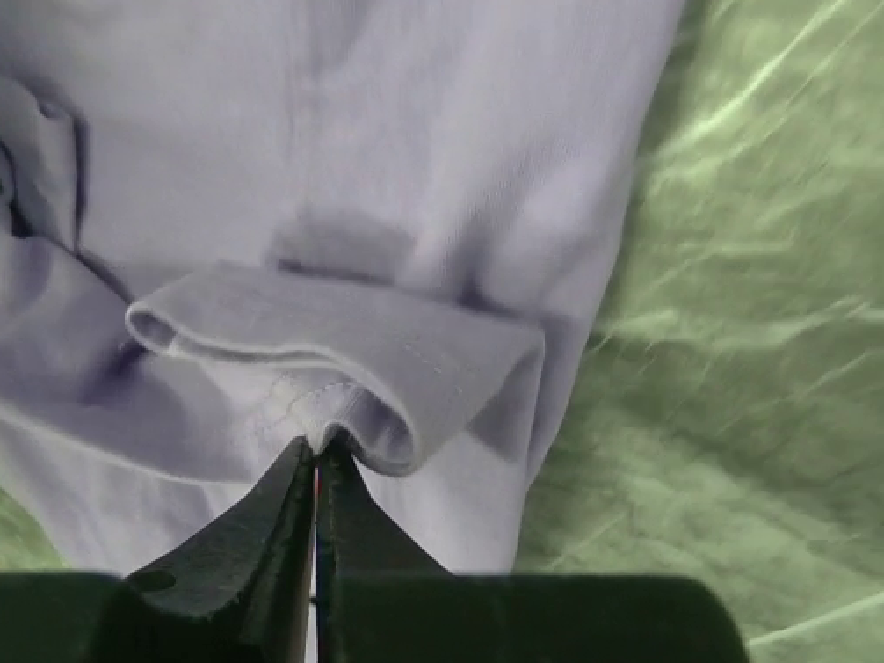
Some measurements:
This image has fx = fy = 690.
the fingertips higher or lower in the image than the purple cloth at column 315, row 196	lower
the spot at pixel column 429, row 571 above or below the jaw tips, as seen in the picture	below
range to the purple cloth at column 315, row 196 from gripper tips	72 millimetres
